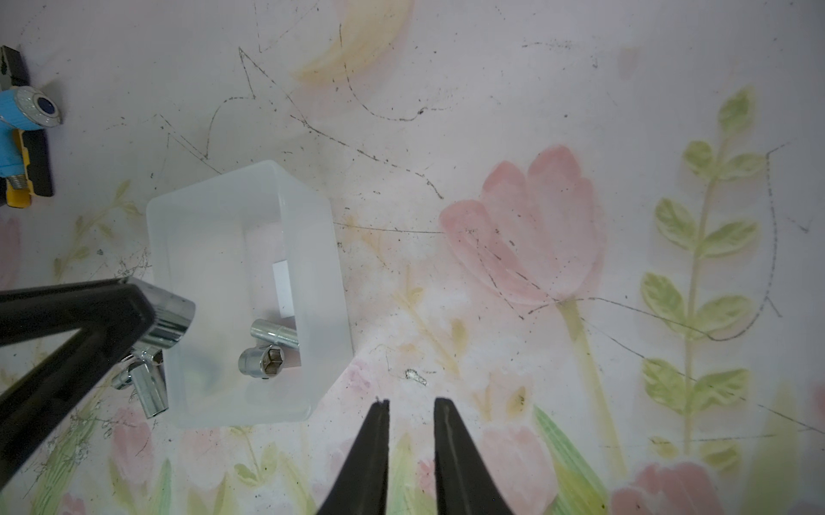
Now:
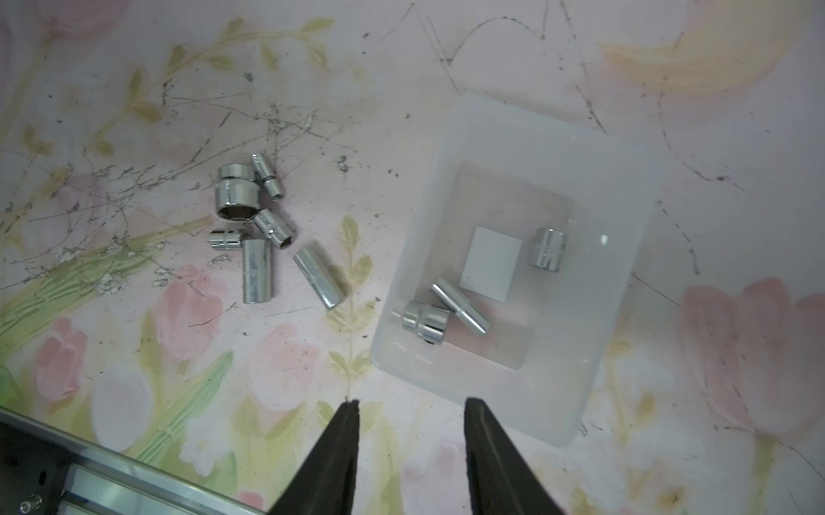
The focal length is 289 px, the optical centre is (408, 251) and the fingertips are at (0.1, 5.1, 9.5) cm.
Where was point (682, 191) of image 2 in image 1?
[399, 140]
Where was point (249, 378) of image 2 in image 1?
[185, 473]
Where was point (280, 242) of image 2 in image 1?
[152, 359]
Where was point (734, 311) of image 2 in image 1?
[484, 210]
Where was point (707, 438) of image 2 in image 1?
[520, 331]
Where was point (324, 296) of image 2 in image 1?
[192, 382]
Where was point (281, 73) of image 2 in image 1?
[116, 236]
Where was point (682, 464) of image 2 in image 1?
[511, 365]
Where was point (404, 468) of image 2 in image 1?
[312, 488]
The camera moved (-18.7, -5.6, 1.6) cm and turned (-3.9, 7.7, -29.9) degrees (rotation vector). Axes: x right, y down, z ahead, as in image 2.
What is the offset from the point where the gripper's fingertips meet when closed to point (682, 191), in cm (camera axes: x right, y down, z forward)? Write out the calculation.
Match in image 1: (399, 140)
Lens distortion: small
Corrected for the turn = (399, 140) rotated by (3.9, -7.7, 29.9) degrees = (424, 118)
Disparity in x = 424 - 682 = -258 px
Pixels from centre = 424 - 408 = 16 px
Depth = (focal length * move right - pixels from centre * move ahead) / disparity = (289 * (-18.7) - 16 * 1.6) / (-258) = (-5404.3 - 25.6) / (-258) = -5429.9 / (-258) = 21.0 cm
Right of the camera: about 20.0 cm
Down from the camera: about -4.1 cm
Offset = (right, down, depth) - fingertips = (20.0, -4.1, 21.0) - (0.1, 5.1, 9.5) = (19.9, -9.2, 11.5) cm
Would closing now pinch that exact spot? no
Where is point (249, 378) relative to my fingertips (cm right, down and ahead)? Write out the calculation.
Match in image 1: (185, 473)
Lens distortion: small
Corrected for the turn = (185, 473) rotated by (3.9, -7.7, 29.9) degrees = (36, 311)
Disparity in x = 36 - 249 = -213 px
Pixels from centre = 36 - 408 = -372 px
Depth = (focal length * move right - pixels from centre * move ahead) / disparity = (289 * (-18.7) - (-372) * 1.6) / (-213) = (-5404.3 - (-595.2)) / (-213) = -4809.1 / (-213) = 22.6 cm
Right of the camera: about -12.5 cm
Down from the camera: about 9.2 cm
Offset = (right, down, depth) - fingertips = (-12.5, 9.2, 22.6) - (0.1, 5.1, 9.5) = (-12.6, 4.1, 13.1) cm
Would closing now pinch that exact spot? no
